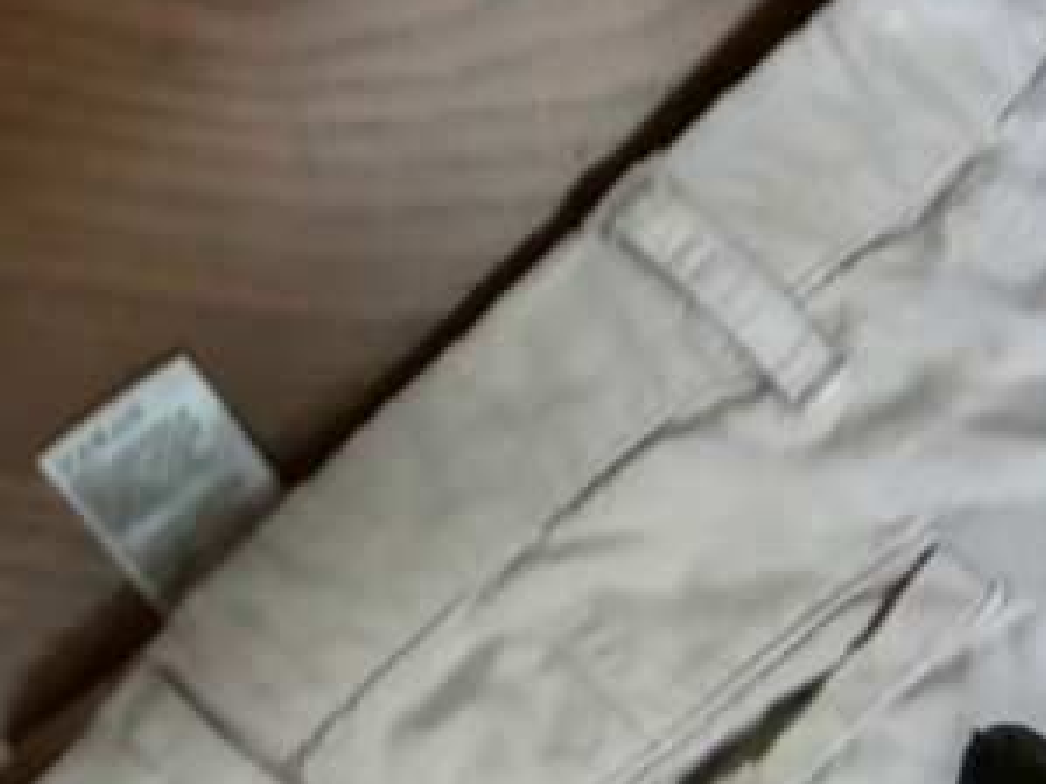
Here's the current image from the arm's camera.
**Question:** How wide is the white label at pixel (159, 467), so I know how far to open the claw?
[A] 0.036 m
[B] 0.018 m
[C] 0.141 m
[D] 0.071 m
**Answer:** A

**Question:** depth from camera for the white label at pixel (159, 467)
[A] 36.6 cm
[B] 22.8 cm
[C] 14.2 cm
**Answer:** B

